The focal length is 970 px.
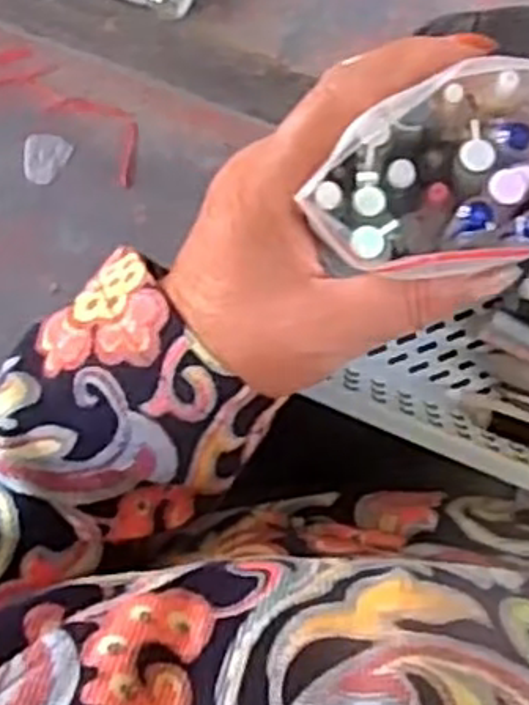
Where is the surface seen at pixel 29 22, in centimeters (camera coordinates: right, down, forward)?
(-21.1, -29.4, 83.8)

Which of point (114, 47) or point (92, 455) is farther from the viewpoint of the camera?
point (114, 47)

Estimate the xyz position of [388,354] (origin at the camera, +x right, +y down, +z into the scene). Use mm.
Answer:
(51, 0, 403)

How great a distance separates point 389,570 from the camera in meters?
0.253

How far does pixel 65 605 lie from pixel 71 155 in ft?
2.227

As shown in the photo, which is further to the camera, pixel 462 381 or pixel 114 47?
pixel 114 47

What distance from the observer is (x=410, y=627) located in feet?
0.766

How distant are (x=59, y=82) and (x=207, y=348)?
666 mm

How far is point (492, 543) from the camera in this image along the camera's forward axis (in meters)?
0.339

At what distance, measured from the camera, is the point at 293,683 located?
21.8 cm

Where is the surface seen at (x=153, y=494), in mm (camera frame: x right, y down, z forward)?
(-36, 46, 320)

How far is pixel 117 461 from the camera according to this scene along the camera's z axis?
30.2 centimetres

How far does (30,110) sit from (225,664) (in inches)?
28.47

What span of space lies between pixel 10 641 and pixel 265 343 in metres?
0.106

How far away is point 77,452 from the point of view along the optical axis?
30.1cm

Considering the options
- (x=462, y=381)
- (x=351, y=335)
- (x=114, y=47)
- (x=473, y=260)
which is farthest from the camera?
(x=114, y=47)

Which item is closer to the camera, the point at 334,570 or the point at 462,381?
the point at 334,570

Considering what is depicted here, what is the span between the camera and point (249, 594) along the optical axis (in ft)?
0.794

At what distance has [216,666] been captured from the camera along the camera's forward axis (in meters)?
0.223

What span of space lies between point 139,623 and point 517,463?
183 millimetres

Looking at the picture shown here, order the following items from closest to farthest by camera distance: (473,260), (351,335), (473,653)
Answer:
(473,653) → (473,260) → (351,335)

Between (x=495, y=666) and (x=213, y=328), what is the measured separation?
11.9cm

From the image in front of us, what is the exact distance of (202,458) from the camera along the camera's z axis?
0.306m
